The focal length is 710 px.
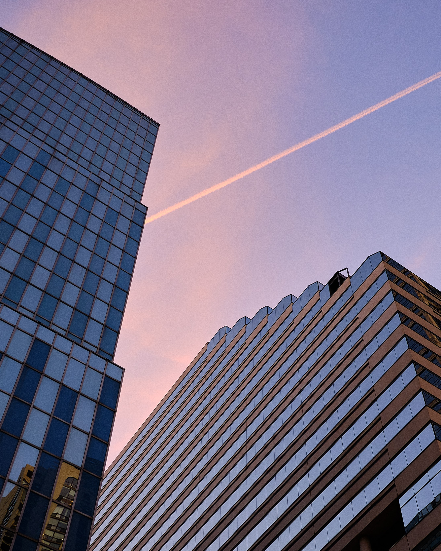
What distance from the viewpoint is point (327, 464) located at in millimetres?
51464

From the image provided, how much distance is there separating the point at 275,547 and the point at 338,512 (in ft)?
26.0

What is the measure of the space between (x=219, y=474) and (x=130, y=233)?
27.4 m

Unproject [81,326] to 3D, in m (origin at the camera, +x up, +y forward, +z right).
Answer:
(-3.32, 46.49, -8.78)

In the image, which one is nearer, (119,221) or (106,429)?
(106,429)

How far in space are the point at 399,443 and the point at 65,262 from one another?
85.0 ft

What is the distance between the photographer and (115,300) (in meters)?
51.2

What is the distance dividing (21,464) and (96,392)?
26.8 ft

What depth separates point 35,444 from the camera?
117 feet

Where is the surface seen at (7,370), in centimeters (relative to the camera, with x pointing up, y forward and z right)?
(-511, 3878, -1122)

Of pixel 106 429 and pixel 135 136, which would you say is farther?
pixel 135 136

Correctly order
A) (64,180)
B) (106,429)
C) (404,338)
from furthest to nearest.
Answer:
(64,180), (404,338), (106,429)

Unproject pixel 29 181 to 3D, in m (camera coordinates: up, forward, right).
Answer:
(6.95, 55.97, -14.18)

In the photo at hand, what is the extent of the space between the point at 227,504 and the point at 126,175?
32.0 meters

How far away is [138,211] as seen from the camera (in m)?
63.5

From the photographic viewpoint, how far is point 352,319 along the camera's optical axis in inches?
2397

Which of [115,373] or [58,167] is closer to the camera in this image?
[115,373]

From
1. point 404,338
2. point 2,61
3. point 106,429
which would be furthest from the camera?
point 2,61

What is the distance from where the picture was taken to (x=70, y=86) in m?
77.6

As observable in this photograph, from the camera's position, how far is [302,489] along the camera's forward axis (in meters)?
53.2

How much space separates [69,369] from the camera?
138ft

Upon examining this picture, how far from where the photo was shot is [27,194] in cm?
5426

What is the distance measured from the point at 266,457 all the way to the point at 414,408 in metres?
21.7
